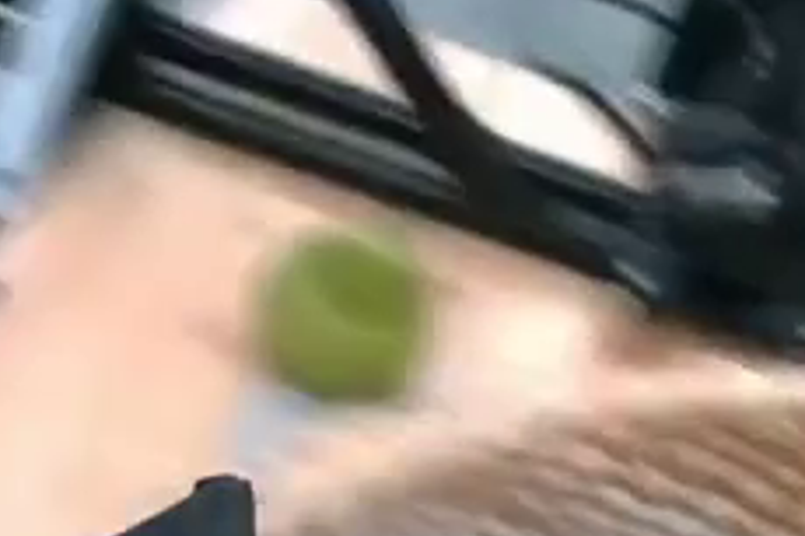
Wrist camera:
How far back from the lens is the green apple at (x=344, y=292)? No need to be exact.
0.49 m.
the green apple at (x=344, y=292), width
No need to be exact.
0.07 m.
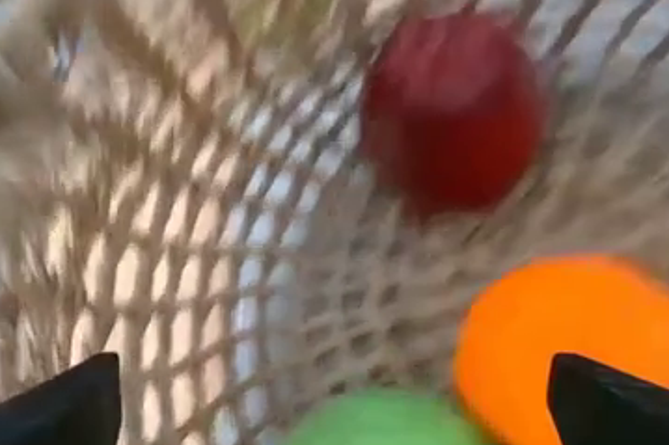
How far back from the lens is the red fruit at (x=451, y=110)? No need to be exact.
0.21 m.
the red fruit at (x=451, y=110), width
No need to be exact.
0.07 m.
